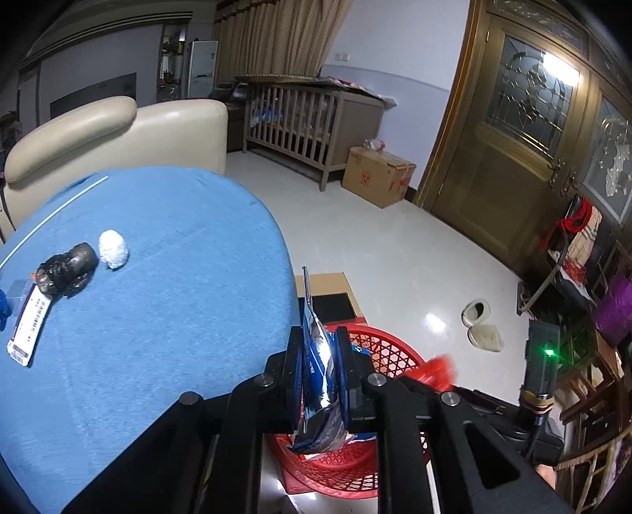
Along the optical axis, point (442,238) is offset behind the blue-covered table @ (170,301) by 4.8 feet.
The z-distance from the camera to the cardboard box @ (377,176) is 5.7 feet.
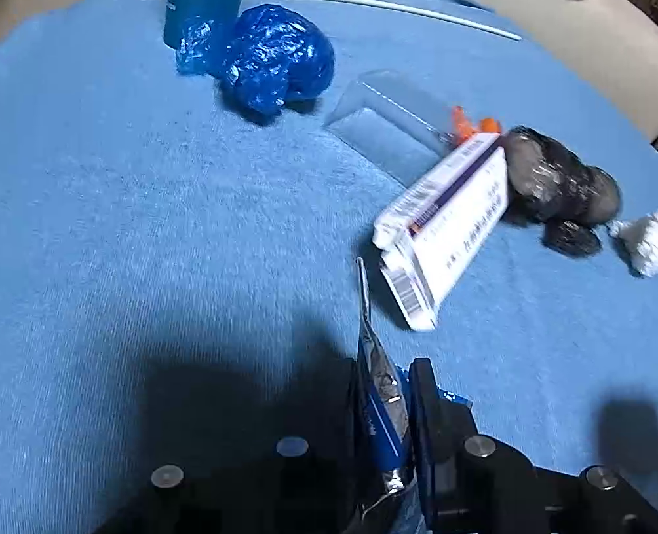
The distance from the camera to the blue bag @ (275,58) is 0.7 feet.
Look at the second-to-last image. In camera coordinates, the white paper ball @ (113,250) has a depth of 0.8 feet.
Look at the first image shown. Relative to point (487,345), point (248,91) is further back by 2.9 feet.
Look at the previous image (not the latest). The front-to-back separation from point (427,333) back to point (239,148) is 4.4 feet.
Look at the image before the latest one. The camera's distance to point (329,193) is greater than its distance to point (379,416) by 6.0 feet.
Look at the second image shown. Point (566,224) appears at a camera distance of 0.8 feet.
